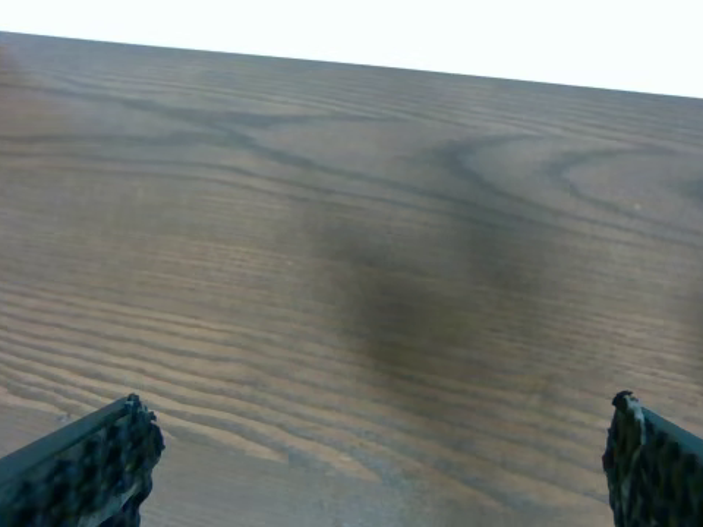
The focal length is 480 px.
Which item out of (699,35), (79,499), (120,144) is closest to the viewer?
(79,499)

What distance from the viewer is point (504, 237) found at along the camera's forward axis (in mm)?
350

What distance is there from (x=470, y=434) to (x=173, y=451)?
188mm

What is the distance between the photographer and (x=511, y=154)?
383 millimetres

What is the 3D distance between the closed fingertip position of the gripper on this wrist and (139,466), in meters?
0.048

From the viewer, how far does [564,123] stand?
1.287ft

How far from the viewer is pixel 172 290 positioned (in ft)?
1.186

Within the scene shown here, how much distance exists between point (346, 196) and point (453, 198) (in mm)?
85

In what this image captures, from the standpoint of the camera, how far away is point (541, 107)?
15.85 inches

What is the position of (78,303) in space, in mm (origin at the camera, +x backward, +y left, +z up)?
(-365, 202, -30)

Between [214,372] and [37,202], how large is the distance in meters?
0.228

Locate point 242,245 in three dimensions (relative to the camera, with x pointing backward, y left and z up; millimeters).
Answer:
(-373, 83, 14)

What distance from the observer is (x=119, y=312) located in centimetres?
35.8

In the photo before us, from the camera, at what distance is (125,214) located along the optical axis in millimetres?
399

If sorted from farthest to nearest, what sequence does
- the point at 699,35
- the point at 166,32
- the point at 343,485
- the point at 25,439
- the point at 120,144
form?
the point at 166,32 > the point at 120,144 > the point at 699,35 > the point at 25,439 > the point at 343,485

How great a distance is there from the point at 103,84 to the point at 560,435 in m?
0.500

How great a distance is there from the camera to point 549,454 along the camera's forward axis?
0.280 metres

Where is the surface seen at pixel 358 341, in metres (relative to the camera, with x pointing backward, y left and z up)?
(-0.327, -0.005, -0.054)

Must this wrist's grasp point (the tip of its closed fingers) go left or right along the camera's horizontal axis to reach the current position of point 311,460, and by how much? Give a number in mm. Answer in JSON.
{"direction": "left", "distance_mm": 30}

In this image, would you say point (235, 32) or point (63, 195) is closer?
point (63, 195)

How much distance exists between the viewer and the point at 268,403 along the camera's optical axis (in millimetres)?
315

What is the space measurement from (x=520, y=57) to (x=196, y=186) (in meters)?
0.298

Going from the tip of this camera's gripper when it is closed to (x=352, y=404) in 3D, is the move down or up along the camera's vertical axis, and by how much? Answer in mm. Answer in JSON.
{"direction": "down", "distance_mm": 57}

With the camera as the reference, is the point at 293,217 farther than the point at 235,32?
No

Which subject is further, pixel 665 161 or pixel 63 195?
pixel 63 195

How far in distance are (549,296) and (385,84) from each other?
9.55 inches

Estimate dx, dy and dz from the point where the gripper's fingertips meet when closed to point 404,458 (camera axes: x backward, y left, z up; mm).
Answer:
(-194, -27, -86)
